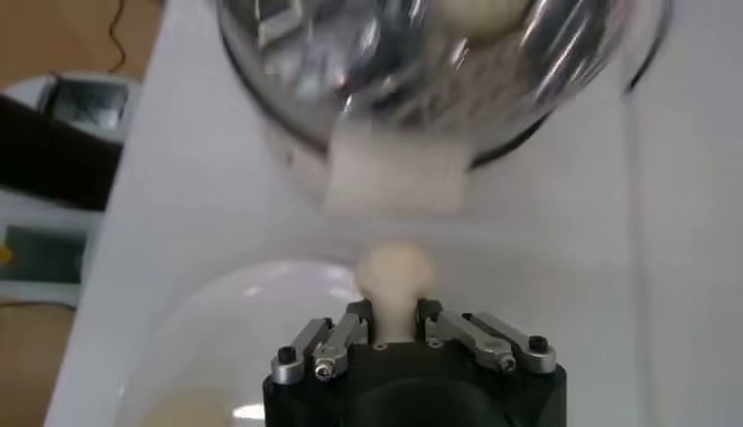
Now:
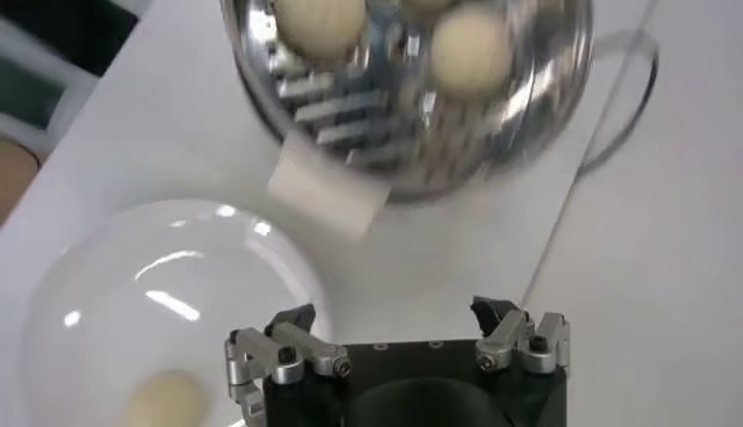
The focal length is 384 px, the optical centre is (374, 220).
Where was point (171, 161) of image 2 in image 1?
[214, 242]
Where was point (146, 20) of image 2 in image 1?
[142, 115]
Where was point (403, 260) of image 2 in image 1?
[492, 249]
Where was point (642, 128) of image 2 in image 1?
[667, 20]
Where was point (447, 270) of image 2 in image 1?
[543, 242]
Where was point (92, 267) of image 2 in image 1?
[173, 385]
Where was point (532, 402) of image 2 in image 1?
on the gripper
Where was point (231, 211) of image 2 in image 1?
[296, 266]
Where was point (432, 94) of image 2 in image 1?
[460, 42]
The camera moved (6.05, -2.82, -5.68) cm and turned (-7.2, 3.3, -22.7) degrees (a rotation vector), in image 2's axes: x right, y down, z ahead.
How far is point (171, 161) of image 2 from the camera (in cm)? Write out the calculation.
Match in image 1: (214, 242)
Lens distortion: small
With the camera's turn undone = (214, 242) rotated by (7.2, -3.3, 22.7) degrees = (200, 124)
Disparity in y = 124 - 161 = -37 px
Pixels from centre = 124 - 220 = -96 px
Depth = (focal length · move down - pixels from centre · move ahead) / disparity = (384 · (-2.82) - (-96) · (-5.68)) / (-37) = (-1082.88 - 545.28) / (-37) = -1628.16 / (-37) = 44.0 cm
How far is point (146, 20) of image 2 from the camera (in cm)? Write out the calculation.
Match in image 1: (142, 115)
Lens distortion: small
With the camera's turn undone = (142, 115) rotated by (7.2, -3.3, 22.7) degrees = (171, -38)
Disparity in y = -38 - 20 = -58 px
Pixels from centre = -38 - 220 = -258 px
Depth = (focal length · move down - pixels from centre · move ahead) / disparity = (384 · (-2.82) - (-258) · (-5.68)) / (-58) = (-1082.88 - 1465.44) / (-58) = -2548.32 / (-58) = 43.9 cm
